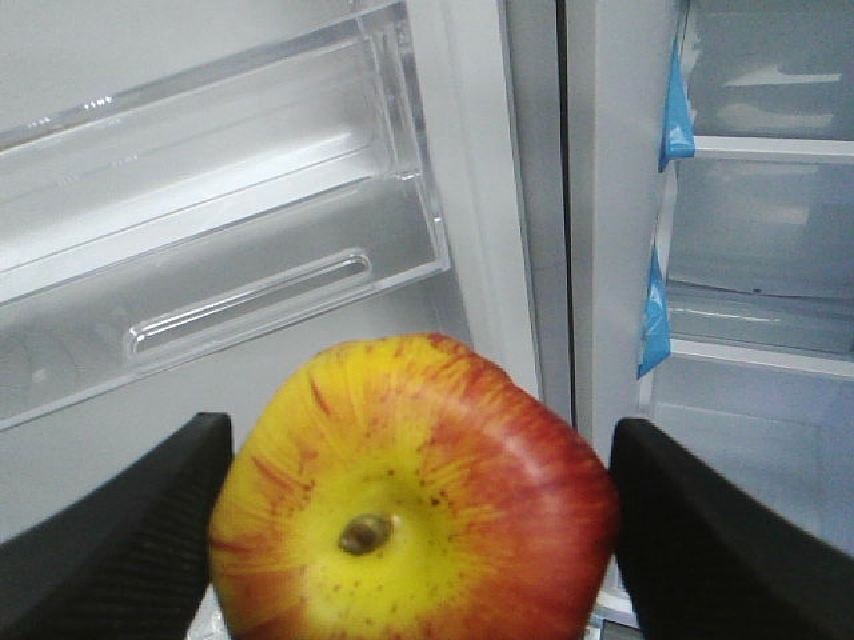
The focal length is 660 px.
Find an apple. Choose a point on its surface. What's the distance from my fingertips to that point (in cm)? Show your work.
Where the fingertips would meet: pixel (428, 466), depth ≈ 12.0 cm
Apple: pixel (414, 494), depth ≈ 9.5 cm
Ahead = object depth - fingertip depth = 9.5 - 12.0 = -2.5 cm
Right of the fingertips ≈ -0.2 cm
Down from the fingertips ≈ -0.2 cm
Straight-line distance = sqrt(ahead^2 + right^2 + down^2) = sqrt((-2.5)^2 + (-0.2)^2 + (-0.2)^2) = 2.5 cm
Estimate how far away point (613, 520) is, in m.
0.099
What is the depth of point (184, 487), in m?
0.094
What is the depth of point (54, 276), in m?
0.236
